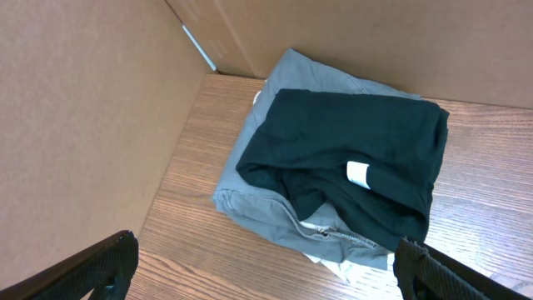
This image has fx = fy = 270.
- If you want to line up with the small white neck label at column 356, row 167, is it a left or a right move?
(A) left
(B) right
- B
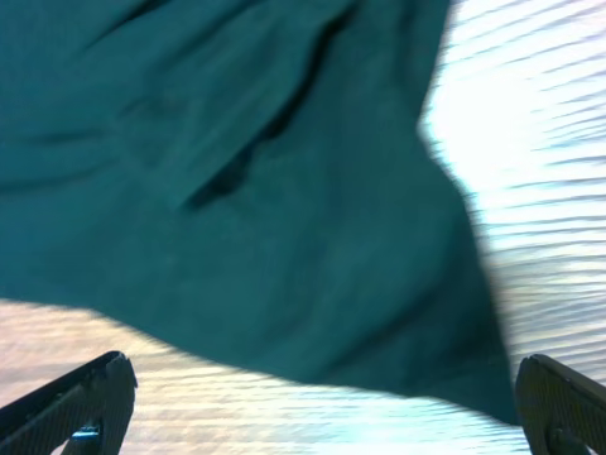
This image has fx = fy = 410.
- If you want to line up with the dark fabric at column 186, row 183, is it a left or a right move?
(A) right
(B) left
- B
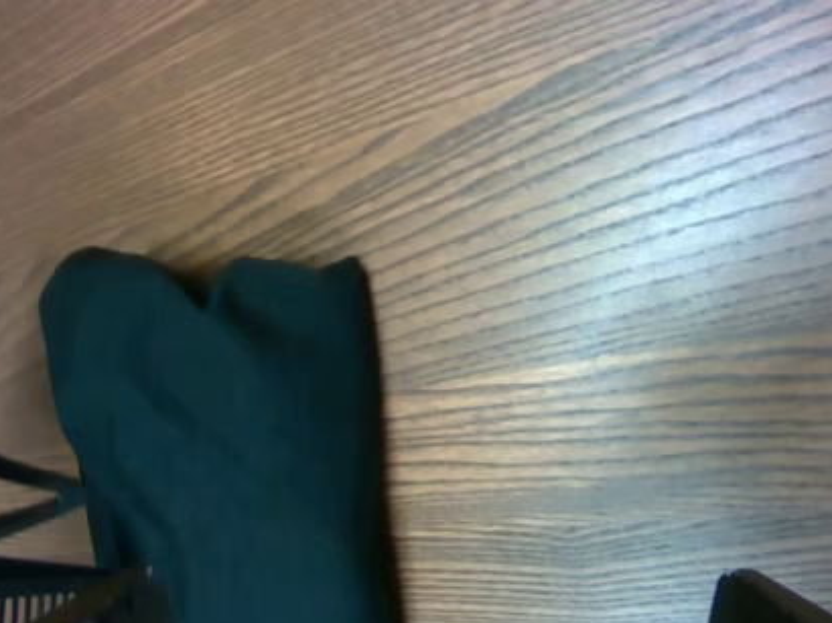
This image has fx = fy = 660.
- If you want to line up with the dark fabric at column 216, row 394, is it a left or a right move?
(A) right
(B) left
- B
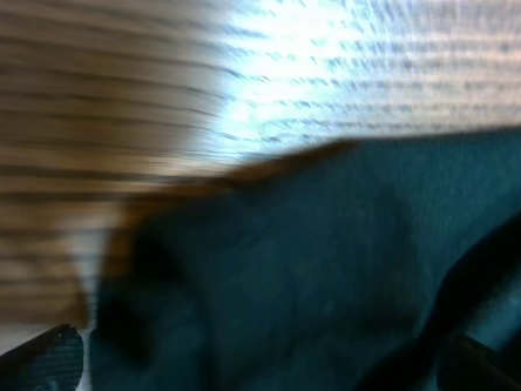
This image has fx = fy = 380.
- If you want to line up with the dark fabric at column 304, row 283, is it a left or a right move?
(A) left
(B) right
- B
